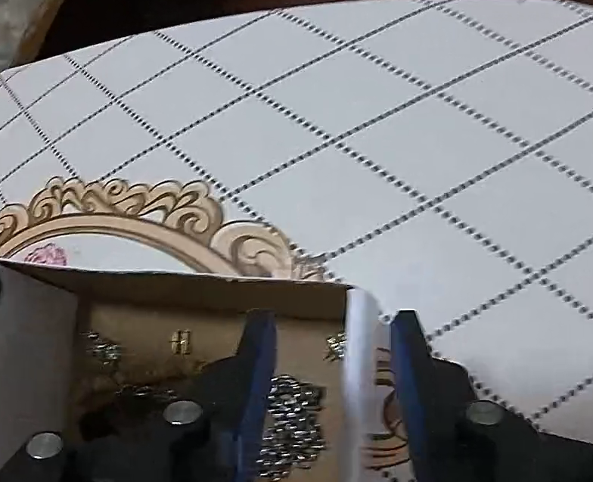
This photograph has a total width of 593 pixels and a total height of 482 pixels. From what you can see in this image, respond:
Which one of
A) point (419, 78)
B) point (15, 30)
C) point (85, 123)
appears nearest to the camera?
point (419, 78)

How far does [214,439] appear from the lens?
0.083 m

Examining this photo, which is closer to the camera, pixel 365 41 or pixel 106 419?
pixel 106 419

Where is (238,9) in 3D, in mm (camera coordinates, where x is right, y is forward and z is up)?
(-134, 927, 502)

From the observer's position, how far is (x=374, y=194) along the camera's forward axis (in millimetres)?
234

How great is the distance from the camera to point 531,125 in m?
0.221

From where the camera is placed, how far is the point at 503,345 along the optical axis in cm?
19.5

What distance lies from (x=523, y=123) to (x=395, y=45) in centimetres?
9.1

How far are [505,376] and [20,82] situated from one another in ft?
1.408

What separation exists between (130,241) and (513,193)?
8.41 inches

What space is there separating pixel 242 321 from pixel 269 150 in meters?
0.096

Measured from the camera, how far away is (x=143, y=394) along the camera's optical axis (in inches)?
8.86

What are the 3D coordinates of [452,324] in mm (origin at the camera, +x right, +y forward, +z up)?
(71, 205, -39)

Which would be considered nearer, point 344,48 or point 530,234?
point 530,234

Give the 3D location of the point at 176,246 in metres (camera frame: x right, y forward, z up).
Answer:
(-0.067, 0.255, -0.004)

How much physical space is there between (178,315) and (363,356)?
12.5 cm

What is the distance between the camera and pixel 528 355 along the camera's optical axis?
19.0 centimetres

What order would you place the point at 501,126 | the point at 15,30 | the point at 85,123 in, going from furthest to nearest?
the point at 15,30, the point at 85,123, the point at 501,126

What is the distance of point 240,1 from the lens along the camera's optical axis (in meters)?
0.934

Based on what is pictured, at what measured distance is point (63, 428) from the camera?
235 mm

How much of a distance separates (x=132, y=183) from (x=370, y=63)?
0.532ft

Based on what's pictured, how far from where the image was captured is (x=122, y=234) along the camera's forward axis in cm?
26.9
